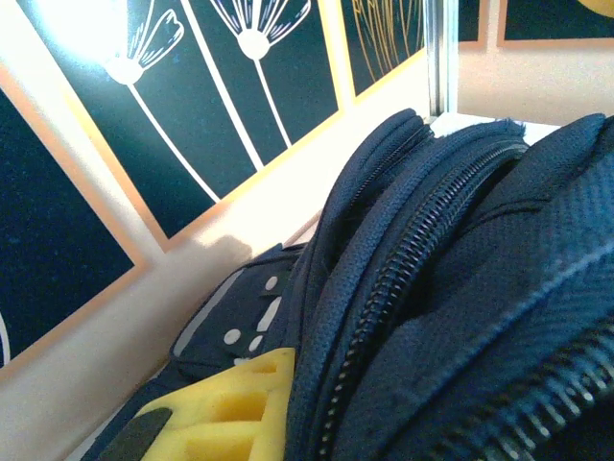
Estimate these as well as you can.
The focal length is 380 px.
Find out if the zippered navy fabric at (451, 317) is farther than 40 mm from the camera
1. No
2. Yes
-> 2
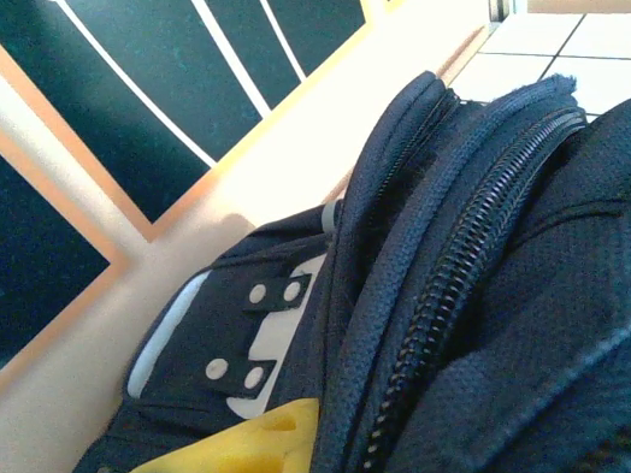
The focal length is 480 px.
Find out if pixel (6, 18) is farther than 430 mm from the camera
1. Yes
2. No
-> 2
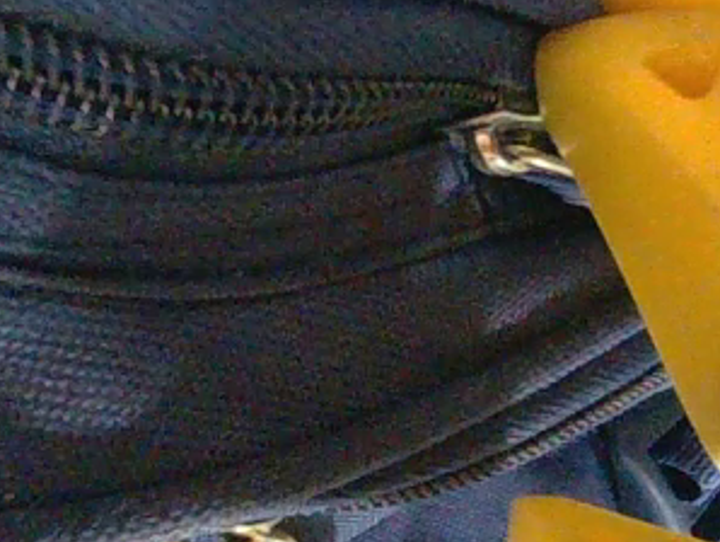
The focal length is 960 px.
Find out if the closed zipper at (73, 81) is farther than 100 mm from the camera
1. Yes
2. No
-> 2
